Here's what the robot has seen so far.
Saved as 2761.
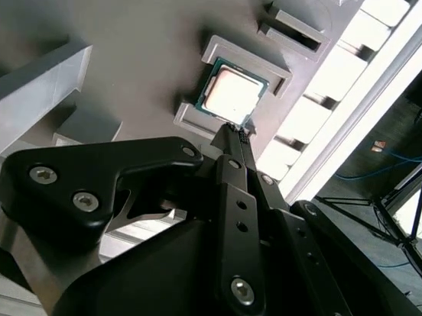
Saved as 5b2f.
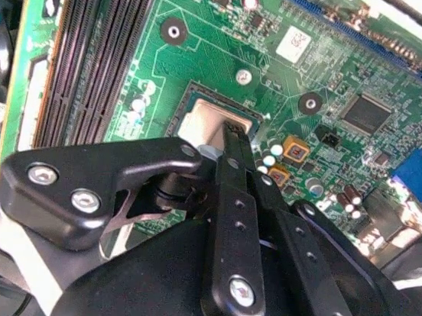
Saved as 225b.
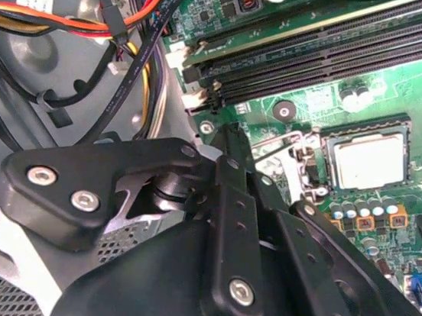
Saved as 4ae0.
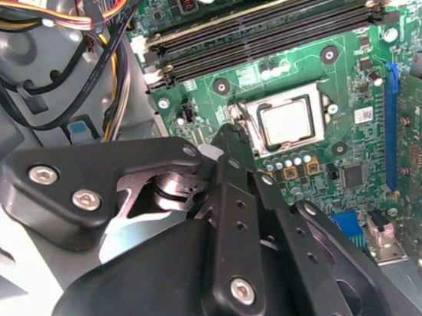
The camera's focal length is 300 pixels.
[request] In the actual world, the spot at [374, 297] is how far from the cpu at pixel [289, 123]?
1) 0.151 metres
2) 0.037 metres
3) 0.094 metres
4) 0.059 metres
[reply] 1
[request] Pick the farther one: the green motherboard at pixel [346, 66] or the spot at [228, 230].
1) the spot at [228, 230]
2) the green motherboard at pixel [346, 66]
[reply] 2
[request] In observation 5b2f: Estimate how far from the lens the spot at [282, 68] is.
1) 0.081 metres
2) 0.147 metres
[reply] 2
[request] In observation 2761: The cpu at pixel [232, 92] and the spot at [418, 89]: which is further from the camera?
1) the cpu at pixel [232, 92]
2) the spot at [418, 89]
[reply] 2
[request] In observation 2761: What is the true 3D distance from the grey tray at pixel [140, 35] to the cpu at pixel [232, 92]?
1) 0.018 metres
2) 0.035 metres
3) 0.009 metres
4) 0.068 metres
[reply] 4
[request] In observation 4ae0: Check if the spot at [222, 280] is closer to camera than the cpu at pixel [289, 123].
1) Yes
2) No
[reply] 1
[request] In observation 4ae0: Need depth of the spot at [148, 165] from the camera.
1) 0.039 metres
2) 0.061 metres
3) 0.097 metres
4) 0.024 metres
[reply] 3
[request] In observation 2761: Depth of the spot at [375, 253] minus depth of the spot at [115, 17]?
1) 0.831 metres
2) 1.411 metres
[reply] 2
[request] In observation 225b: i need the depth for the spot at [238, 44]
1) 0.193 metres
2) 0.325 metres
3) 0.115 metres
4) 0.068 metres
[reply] 3
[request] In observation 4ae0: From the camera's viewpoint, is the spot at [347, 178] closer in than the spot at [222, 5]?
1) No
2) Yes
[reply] 1
